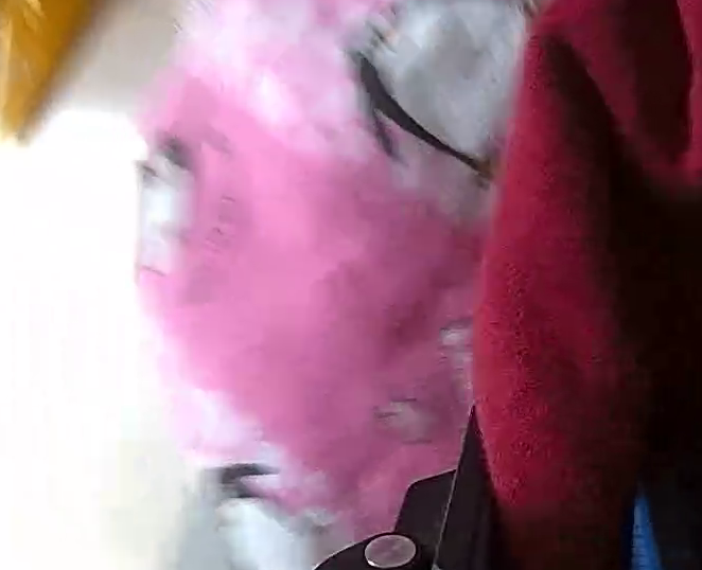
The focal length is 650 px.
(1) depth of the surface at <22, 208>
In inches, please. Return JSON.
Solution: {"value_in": 52.3}
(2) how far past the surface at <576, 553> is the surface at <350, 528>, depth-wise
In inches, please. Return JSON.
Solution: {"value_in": 3.2}
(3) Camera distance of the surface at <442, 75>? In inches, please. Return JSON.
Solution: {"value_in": 5.9}
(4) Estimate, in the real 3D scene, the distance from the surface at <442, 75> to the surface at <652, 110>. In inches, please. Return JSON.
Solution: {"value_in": 2.5}
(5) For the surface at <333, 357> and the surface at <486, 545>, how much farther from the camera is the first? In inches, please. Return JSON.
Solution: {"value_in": 3.4}
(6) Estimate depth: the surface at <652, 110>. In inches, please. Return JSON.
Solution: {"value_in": 3.8}
